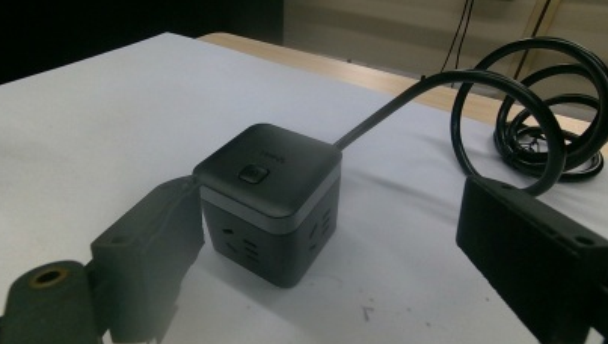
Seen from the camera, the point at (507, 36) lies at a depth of 45.5 inches.
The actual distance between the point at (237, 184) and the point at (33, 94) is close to 13.5 inches.
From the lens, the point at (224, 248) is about 7.1 inches away.
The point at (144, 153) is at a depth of 10.5 inches.
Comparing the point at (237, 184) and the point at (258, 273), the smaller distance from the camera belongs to the point at (237, 184).
